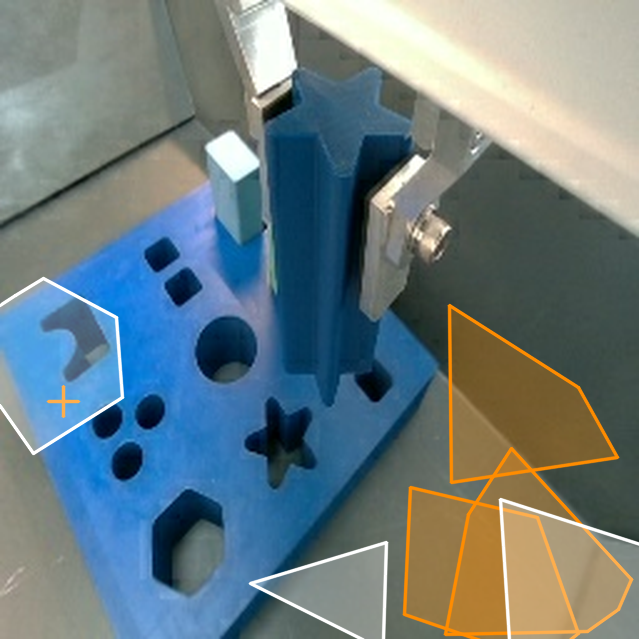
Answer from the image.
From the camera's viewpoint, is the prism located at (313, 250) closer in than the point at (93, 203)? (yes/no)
yes
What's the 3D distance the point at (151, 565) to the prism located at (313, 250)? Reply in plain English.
In the real scene, the point at (151, 565) and the prism located at (313, 250) are separated by 0.167 m, point to point.
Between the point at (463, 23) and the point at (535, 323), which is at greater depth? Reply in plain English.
In this photo, of the point at (463, 23) and the point at (535, 323), the more distant one is the point at (535, 323).
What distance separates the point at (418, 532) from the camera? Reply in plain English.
The photo places the point at (418, 532) at a depth of 0.277 m.
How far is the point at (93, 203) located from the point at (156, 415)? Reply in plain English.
The point at (93, 203) and the point at (156, 415) are 0.228 m apart.
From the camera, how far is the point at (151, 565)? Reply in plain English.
The point at (151, 565) lies at roughly 0.212 m from the camera.
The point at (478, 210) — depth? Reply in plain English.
Measured from the camera, the point at (478, 210) is 0.279 m away.
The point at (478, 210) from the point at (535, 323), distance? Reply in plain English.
As the crow flies, the point at (478, 210) to the point at (535, 323) is 0.072 m.
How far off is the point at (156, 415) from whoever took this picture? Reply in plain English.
The point at (156, 415) is at a depth of 0.267 m.
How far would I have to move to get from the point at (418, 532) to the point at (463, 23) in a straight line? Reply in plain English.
The distance separating the point at (418, 532) and the point at (463, 23) is roughly 0.264 m.
